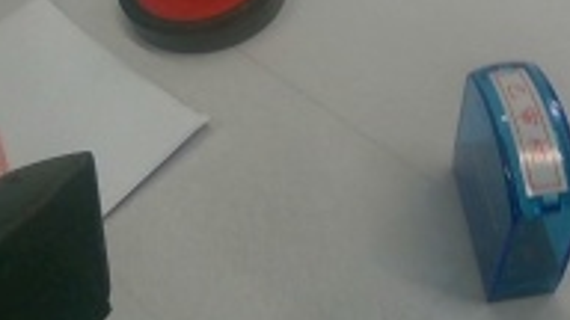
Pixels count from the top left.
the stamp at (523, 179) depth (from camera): 15 cm
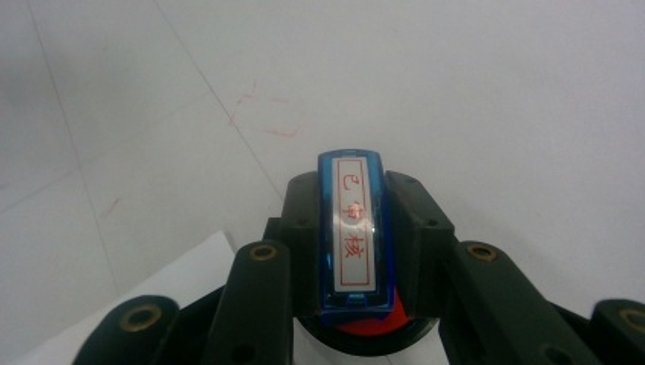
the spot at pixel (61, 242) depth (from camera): 18 cm
